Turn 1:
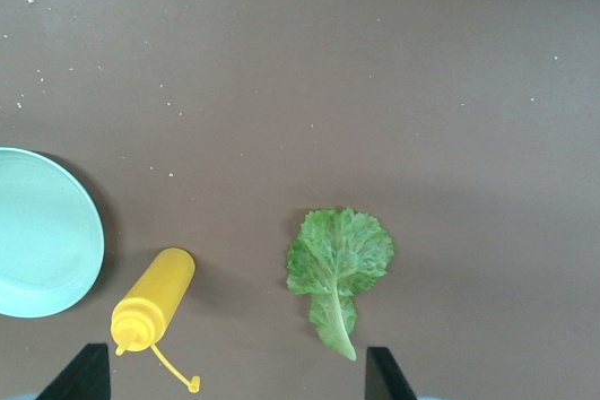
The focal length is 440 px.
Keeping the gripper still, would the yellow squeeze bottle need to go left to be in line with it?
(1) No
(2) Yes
1
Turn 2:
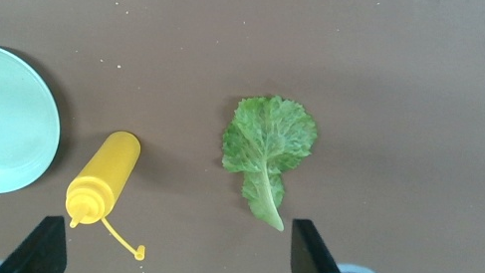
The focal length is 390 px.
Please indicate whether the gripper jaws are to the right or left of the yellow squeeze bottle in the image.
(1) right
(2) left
1
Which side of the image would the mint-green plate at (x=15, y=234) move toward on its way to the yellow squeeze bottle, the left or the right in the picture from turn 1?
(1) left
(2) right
2
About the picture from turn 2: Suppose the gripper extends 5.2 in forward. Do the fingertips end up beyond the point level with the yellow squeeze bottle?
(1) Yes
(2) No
2
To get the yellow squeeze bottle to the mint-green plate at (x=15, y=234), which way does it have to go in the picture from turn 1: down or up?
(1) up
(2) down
1
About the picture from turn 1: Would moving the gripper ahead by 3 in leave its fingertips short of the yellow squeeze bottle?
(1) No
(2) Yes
2
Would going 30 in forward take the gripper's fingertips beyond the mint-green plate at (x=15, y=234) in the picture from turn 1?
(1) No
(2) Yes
2
